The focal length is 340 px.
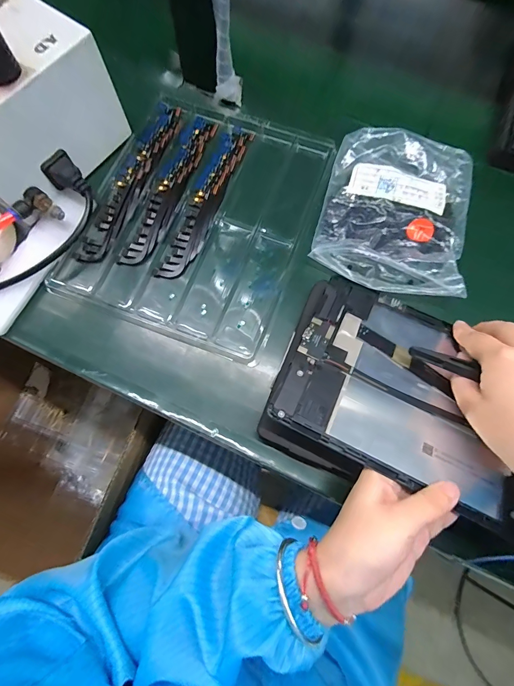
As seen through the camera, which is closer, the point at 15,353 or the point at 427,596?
the point at 15,353

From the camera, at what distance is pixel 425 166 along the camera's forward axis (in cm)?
35.2

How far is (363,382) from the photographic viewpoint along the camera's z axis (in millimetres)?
268

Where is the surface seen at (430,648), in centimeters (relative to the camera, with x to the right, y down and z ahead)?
(45.6, 80.5, 89.2)

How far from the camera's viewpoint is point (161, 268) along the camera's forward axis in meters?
0.336

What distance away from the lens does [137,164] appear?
0.371m

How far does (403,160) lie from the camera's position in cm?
35.5

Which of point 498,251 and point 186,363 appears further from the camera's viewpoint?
point 498,251

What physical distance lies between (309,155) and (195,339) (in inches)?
9.53

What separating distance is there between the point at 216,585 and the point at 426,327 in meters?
0.261

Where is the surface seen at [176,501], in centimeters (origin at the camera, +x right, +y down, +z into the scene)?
(-10.2, 20.1, 43.1)

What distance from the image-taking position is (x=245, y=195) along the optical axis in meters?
0.361

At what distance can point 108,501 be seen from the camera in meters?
0.461

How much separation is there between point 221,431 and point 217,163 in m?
0.285

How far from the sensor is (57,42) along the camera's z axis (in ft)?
0.946

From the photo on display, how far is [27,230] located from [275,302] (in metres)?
0.260

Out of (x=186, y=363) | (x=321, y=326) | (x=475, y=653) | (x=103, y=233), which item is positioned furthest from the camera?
(x=475, y=653)

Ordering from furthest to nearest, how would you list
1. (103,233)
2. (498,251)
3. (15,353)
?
(15,353)
(498,251)
(103,233)

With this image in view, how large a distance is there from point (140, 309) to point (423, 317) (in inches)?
10.33

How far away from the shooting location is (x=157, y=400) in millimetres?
310

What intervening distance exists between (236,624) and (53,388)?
2.487 feet

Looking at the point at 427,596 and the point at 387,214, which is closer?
the point at 387,214

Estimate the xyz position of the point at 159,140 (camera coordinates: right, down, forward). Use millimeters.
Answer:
(-110, -228, 381)
